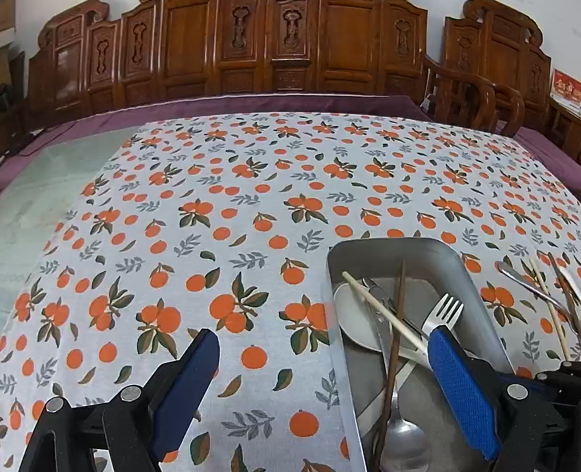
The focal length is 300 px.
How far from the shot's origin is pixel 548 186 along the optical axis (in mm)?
465

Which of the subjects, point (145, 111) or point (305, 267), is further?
point (145, 111)

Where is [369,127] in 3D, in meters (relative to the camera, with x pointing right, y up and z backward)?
(0.162, 0.233, -0.591)

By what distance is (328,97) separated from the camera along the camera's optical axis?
1098mm

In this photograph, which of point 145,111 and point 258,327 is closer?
point 258,327

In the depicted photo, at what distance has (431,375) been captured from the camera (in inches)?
8.09

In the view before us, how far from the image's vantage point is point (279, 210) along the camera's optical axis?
37.1cm

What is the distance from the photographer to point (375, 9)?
0.990 m

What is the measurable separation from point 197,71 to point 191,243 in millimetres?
1124

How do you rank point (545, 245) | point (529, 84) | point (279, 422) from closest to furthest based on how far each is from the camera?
point (279, 422), point (545, 245), point (529, 84)

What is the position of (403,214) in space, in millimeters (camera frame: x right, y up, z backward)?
(145, 29, -366)

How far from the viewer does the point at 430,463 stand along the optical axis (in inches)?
5.93

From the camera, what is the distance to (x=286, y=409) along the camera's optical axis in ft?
0.637

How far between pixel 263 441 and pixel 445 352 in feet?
0.501

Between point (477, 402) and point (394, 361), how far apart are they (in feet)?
0.487

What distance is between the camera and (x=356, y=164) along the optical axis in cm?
46.1

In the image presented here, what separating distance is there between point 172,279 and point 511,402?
0.295 m

